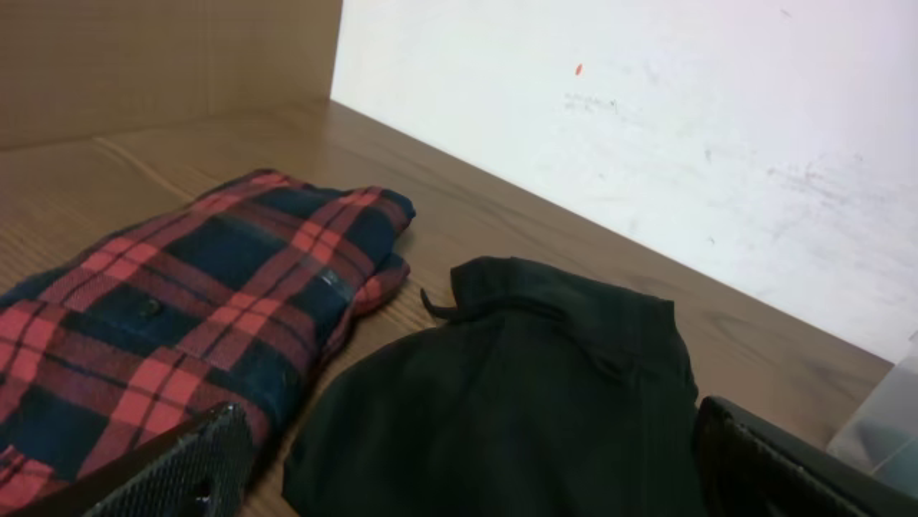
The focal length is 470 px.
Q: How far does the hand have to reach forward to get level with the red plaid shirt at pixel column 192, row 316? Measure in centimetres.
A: 13.0 cm.
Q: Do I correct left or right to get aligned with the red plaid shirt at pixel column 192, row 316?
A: Left.
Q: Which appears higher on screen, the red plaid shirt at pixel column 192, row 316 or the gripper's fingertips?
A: The red plaid shirt at pixel column 192, row 316.
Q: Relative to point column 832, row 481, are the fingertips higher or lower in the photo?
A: Higher.
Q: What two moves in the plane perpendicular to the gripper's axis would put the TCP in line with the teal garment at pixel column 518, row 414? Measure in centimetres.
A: 3.1 cm to the right and 11.3 cm down.
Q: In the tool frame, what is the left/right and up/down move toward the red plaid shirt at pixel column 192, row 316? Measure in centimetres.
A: 13.8 cm to the left and 5.9 cm down.
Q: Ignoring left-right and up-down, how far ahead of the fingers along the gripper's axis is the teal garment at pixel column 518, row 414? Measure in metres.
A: 0.118 m.
